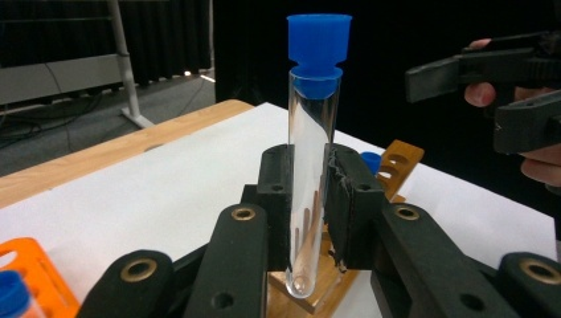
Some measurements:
The camera sees the spot at pixel (316, 70) at a depth of 0.065 m.
The distance from the camera to the spot at pixel (212, 147) is 0.449 m.
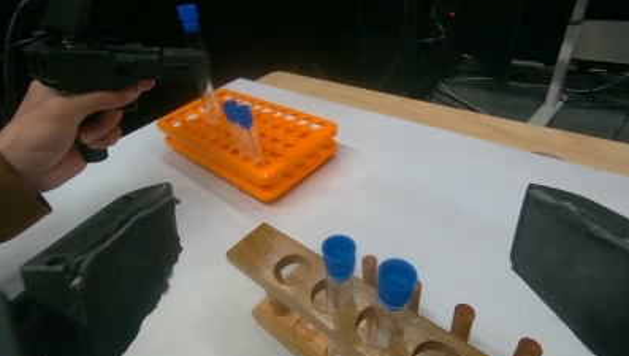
The camera sees the spot at pixel (327, 84) at a depth of 0.668 m.
The distance from the camera to the spot at pixel (346, 5) is 1.401 m.
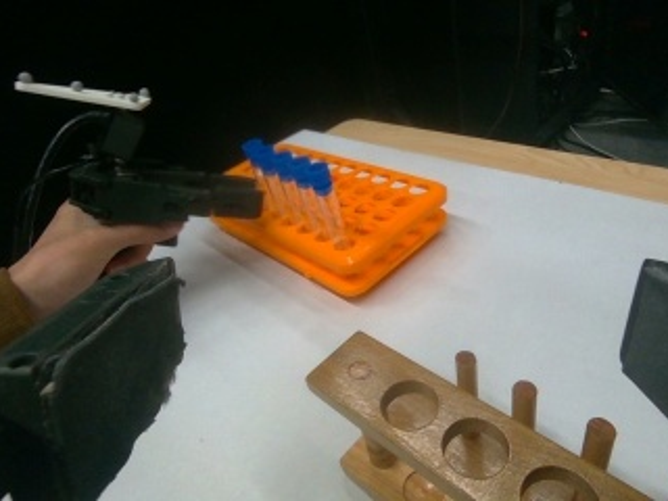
The camera sees the spot at pixel (239, 172) at a depth of 0.501 m.
The distance from the camera to the spot at pixel (161, 420) is 0.308 m.
